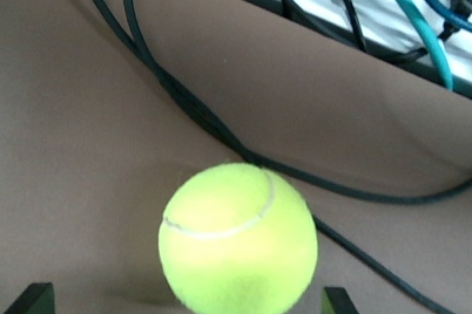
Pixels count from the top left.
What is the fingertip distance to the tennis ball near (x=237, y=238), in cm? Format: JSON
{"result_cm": 2.8}
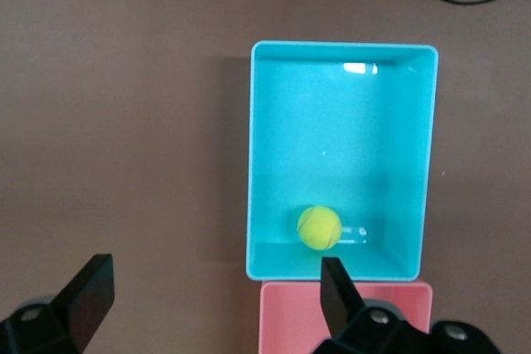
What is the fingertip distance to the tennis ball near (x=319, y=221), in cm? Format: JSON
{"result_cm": 39.5}
